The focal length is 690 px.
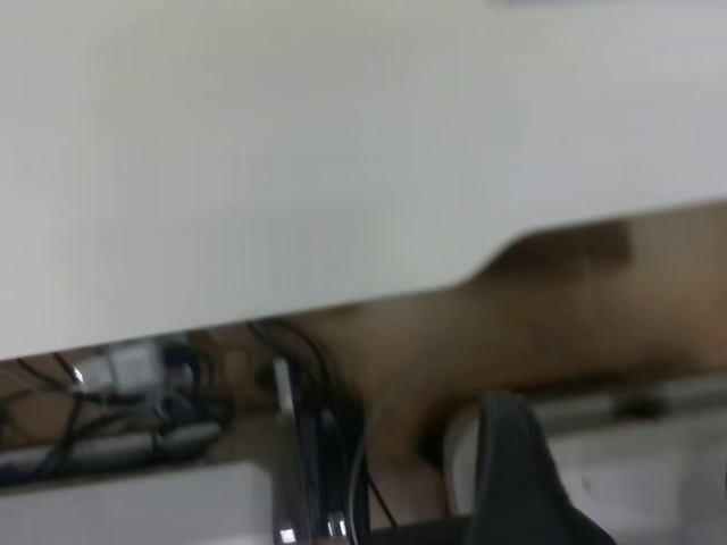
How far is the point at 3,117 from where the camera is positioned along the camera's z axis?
41.9 cm

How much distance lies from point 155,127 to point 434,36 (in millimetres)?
178

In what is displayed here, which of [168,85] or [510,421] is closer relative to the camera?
[510,421]

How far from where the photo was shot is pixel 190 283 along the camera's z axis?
0.421 m

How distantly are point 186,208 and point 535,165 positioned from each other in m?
0.214

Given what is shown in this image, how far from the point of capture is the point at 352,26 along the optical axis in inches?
16.76

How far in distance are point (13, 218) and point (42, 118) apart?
6.2 cm

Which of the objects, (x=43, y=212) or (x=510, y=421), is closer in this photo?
(x=510, y=421)

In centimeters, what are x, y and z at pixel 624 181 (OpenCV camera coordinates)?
(15.5, -6.1, 43.0)

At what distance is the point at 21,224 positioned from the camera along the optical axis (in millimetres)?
419

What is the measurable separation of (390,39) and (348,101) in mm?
46

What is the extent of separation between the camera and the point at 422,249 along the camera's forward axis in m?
0.426

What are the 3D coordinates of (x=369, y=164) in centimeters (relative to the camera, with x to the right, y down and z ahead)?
(-0.1, -7.2, 42.5)

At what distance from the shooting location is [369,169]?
42.5cm

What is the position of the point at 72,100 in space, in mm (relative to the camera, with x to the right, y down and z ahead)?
(-179, -108, 420)

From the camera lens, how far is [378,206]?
1.394ft

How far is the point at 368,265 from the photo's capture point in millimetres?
424

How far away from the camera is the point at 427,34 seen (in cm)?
42.7

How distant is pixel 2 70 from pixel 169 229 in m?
0.137

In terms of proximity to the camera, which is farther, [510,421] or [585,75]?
[585,75]

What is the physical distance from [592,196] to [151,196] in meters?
0.268
